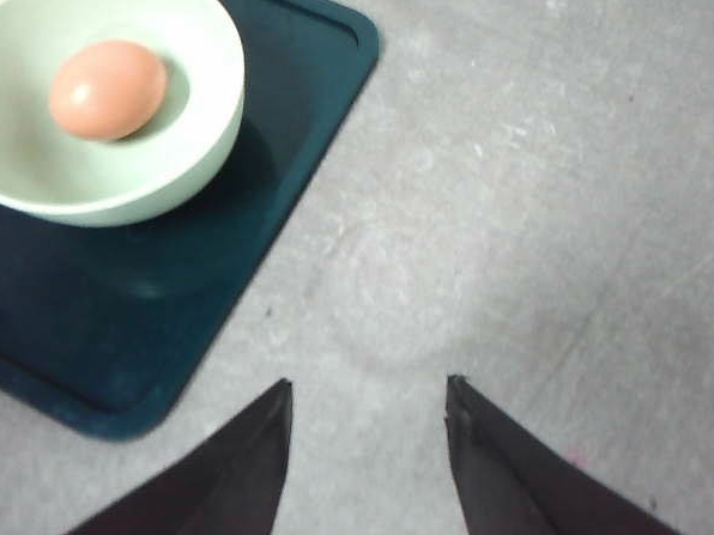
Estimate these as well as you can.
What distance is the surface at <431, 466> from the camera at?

24.4 centimeters.

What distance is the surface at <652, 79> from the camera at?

31.4 centimeters.

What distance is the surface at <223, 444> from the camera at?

9.3 centimeters.

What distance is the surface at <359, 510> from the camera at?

23.8 centimeters.

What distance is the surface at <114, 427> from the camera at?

24.2 centimeters.

